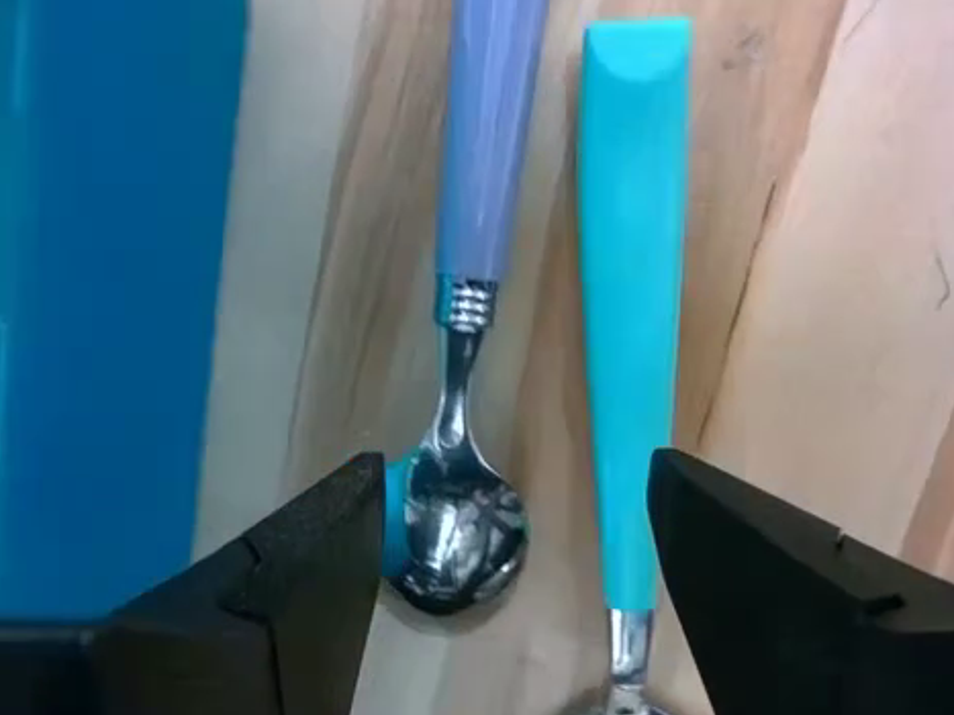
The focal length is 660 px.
What's the fingertip-to-target distance if the target is the turquoise handle seen at (636, 50) (m)?
=> 0.074
What's the fingertip-to-target distance if the target is the lavender-blue handle seen at (499, 19) (m)?
=> 0.079
